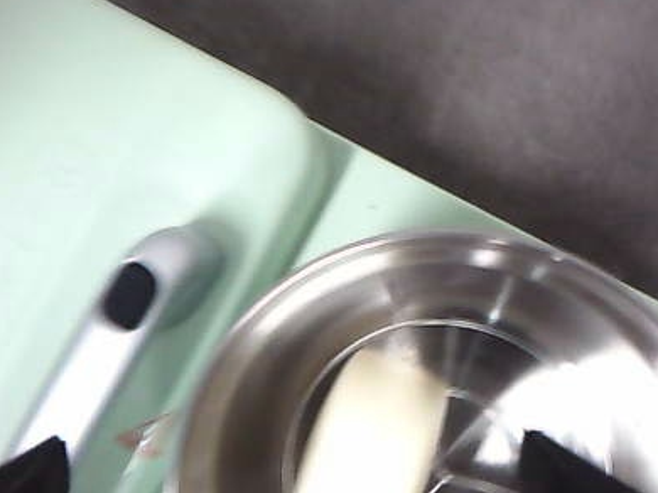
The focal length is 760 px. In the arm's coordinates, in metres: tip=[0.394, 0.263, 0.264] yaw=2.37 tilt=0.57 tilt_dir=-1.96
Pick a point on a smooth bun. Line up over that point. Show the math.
Smooth bun: pixel (366, 455)
Where the gripper would land: (371, 430)
Error right in the picture ~ -0.002 m
Error up in the picture ~ -0.007 m
Picture right, in the arm's axes = (cos(yaw), sin(yaw)) = (cos(2.37), sin(2.37)) = (-0.717, 0.697)
Picture up, in the arm's axes = (-sin(yaw), cos(yaw)) = (-0.697, -0.717)
Move = error right * picture right + error up * picture up = -0.002 * (-0.717, 0.697) + (-0.007) * (-0.697, -0.717) = (0.006, 0.004) m
New position = tip + move = (0.394, 0.263) + (0.006, 0.004) = (0.400, 0.267) m
Distance to move = sqrt(0.006**2 + 0.004**2) = 0.007 m
Lined up to begin with (within 0.02 m)? 0.007 < 0.02, so yes
